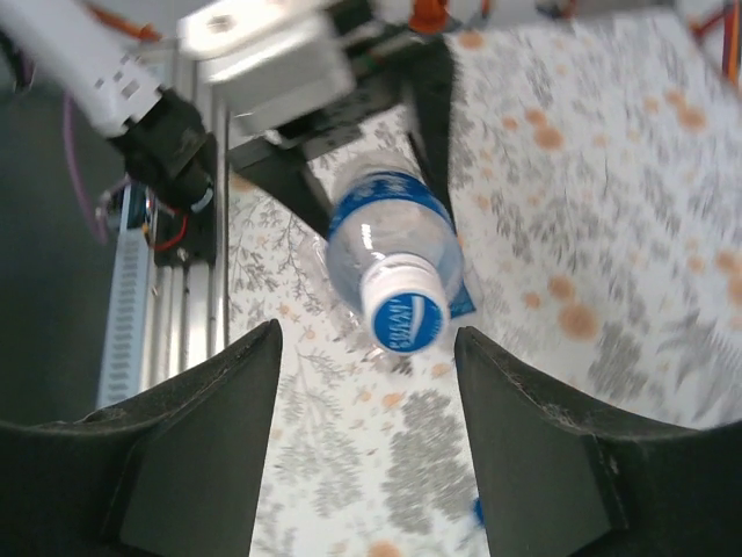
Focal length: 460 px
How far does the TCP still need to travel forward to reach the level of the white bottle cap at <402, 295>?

13 millimeters.

